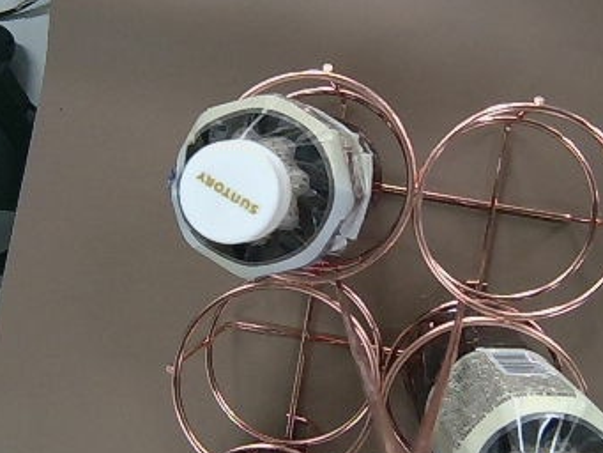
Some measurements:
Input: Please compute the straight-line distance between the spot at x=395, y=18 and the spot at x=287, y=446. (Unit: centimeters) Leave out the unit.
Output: 23.6
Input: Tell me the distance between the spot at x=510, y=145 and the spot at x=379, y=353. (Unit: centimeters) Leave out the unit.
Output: 13.1
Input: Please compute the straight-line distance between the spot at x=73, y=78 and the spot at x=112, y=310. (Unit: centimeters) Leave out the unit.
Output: 13.1
